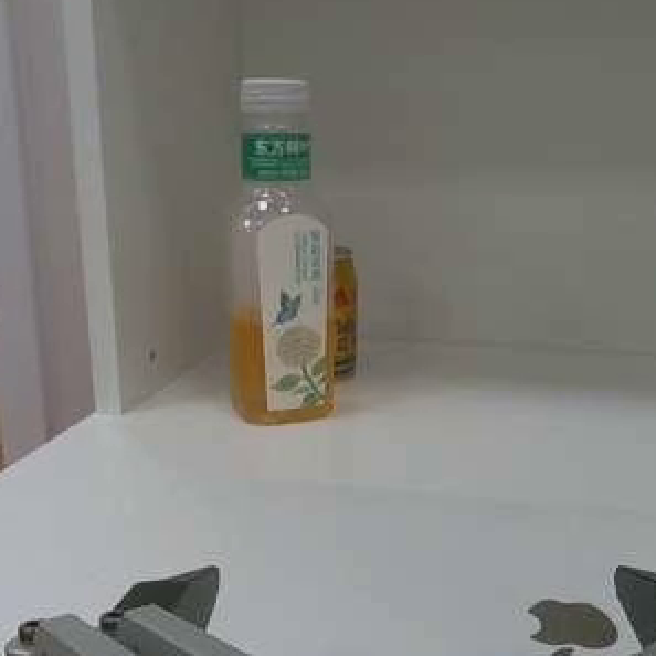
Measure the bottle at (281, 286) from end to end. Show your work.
Real size ~ 20.1 cm
Opposite edges: (281, 80), (281, 422)
Apparent size = 422 - 80 = 342 px
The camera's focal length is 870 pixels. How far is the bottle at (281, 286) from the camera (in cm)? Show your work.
Distance from the camera = focal length * real size / apparent size = 870 * 20.1 / 342 = 51.1 cm
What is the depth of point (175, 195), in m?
0.606
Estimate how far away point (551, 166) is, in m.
0.683
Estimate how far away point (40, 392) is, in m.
0.835
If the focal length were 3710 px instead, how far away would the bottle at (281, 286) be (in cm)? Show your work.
Distance from the camera = focal length * real size / apparent size = 3710 * 20.1 / 342 = 218.0 cm
